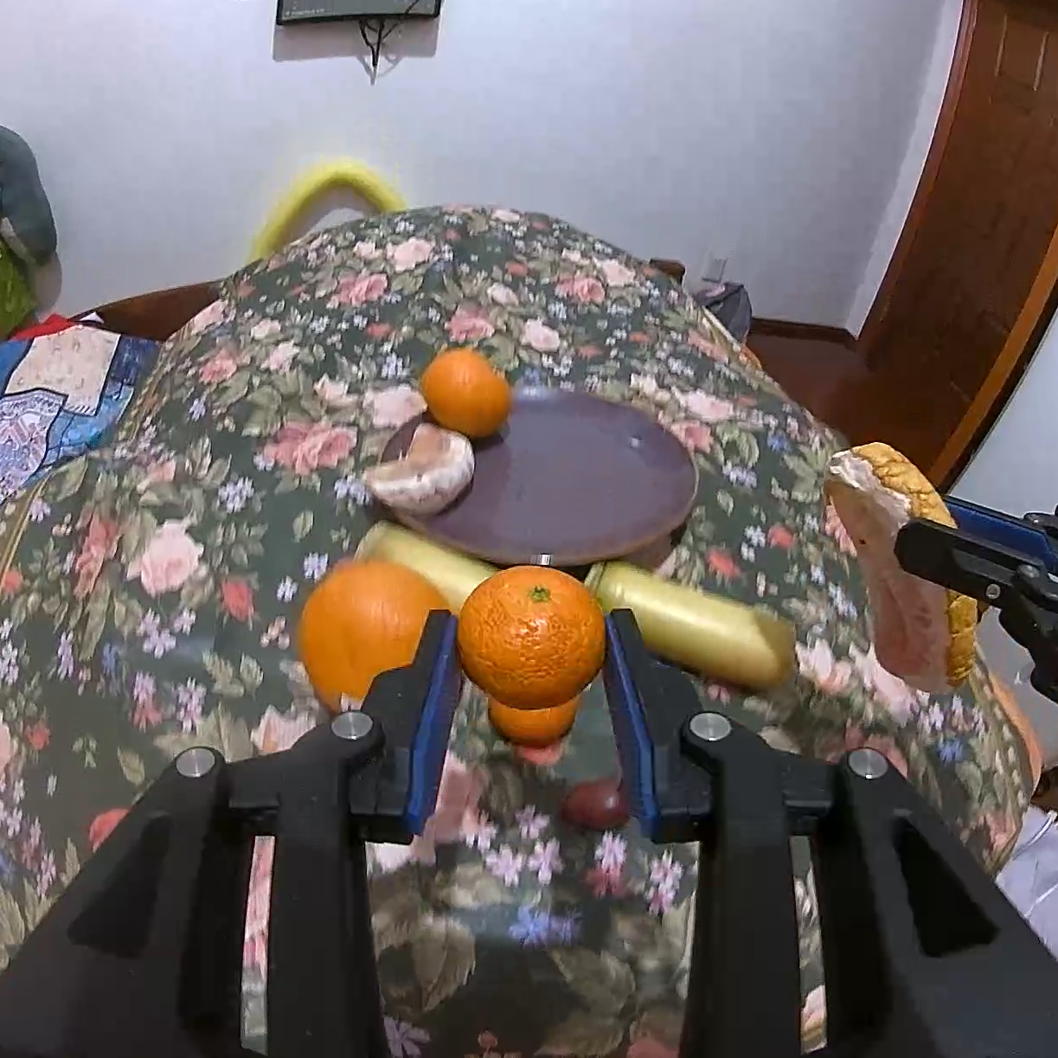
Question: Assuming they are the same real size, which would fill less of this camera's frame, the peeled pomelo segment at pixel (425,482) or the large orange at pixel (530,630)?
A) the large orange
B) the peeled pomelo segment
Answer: B

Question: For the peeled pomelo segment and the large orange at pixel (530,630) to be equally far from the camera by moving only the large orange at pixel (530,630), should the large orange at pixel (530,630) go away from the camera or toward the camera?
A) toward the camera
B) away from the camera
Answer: B

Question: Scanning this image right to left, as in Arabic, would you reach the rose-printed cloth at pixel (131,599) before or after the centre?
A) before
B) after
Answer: B

